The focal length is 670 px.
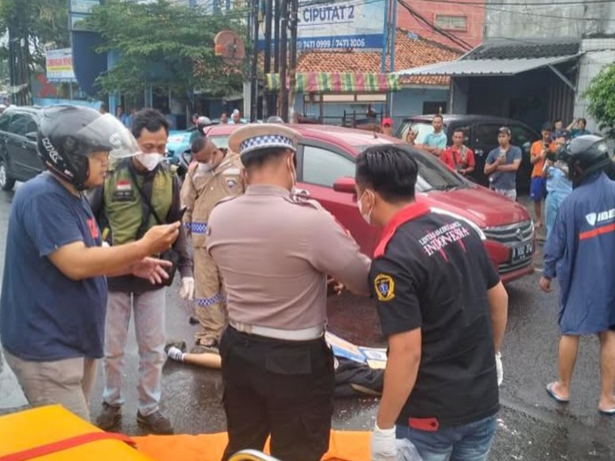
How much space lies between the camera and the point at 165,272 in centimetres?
312

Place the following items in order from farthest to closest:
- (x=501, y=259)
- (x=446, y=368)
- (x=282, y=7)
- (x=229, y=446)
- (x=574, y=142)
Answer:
(x=282, y=7) > (x=501, y=259) > (x=574, y=142) > (x=229, y=446) > (x=446, y=368)

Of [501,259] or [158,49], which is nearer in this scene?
[501,259]

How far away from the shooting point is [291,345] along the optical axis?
2.43m

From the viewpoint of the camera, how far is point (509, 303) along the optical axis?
7.05 metres

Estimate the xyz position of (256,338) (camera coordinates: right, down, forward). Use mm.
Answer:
(-186, 394, 2469)

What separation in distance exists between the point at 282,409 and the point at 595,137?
2.98 meters

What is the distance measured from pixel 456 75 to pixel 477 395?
15290 millimetres

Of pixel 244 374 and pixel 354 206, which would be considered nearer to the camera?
pixel 244 374

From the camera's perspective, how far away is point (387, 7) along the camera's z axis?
21.1m

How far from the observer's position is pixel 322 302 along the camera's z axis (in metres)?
2.50

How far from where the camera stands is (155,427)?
4.18 meters

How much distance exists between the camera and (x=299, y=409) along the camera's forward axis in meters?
2.47

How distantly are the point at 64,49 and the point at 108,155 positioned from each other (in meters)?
34.7

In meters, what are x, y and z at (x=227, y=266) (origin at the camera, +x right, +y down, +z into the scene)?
(-0.30, 0.13, 2.52)

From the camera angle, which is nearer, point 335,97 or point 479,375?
point 479,375

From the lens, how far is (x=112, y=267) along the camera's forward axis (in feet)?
8.18

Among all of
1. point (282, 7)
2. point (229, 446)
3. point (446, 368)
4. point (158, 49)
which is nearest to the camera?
point (446, 368)

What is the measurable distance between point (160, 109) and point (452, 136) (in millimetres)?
16623

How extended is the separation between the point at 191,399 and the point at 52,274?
91.0 inches

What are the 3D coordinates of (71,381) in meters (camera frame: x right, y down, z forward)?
(-0.96, 0.61, 2.75)

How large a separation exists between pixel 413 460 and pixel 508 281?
4906 mm

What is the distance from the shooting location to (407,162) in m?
2.27
